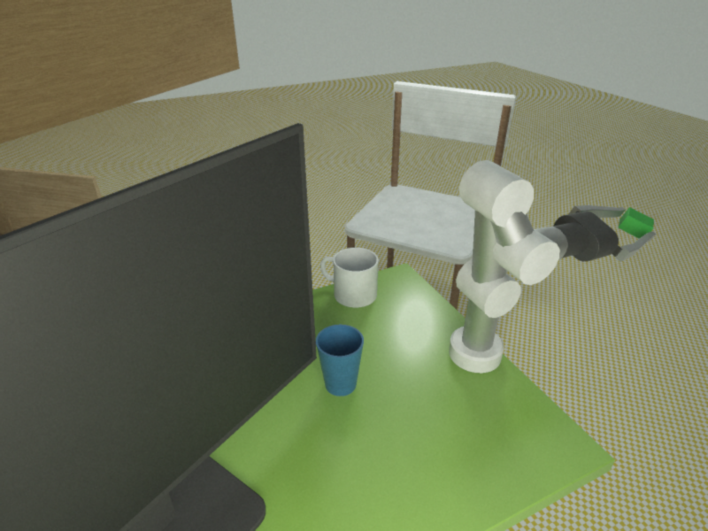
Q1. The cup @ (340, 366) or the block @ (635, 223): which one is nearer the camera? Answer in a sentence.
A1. Between the block @ (635, 223) and the cup @ (340, 366), the nearer to the camera turns out to be the cup.

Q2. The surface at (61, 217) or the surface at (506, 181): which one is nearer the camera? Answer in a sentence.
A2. Between the surface at (506, 181) and the surface at (61, 217), the nearer to the camera turns out to be the surface at (61, 217).

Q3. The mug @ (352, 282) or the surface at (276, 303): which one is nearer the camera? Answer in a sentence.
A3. Between the surface at (276, 303) and the mug @ (352, 282), the nearer to the camera turns out to be the surface at (276, 303).

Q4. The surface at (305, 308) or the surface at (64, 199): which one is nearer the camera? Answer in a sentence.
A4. Between the surface at (64, 199) and the surface at (305, 308), the nearer to the camera turns out to be the surface at (305, 308).

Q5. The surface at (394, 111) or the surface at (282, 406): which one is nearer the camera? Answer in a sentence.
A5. Between the surface at (282, 406) and the surface at (394, 111), the nearer to the camera turns out to be the surface at (282, 406).

